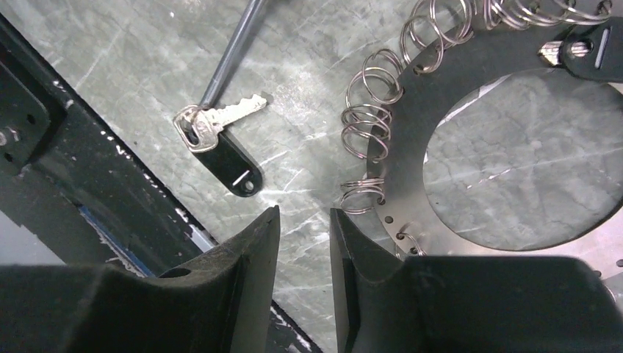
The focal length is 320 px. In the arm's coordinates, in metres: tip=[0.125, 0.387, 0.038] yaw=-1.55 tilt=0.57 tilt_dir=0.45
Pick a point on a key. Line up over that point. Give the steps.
Key: pixel (206, 121)
Spot straight below the gripper: (319, 192)
Offset right in the image: about -0.058 m
Offset up in the image: about 0.038 m
Image right, in the arm's axes = (cos(yaw), sin(yaw)) = (cos(-1.55), sin(-1.55)) = (0.021, -1.000)
Image up, in the arm's axes = (-sin(yaw), cos(yaw)) = (1.000, 0.021)
Move = offset right * image right + offset up * image up = -0.058 * (0.021, -1.000) + 0.038 * (1.000, 0.021) = (0.037, 0.059) m
Target = tip + move = (0.125, 0.387) + (0.037, 0.059) = (0.162, 0.446) m
Distance to move = sqrt(0.037^2 + 0.059^2) = 0.070 m
Lined up already (within 0.02 m)? 0.070 >= 0.02, so no
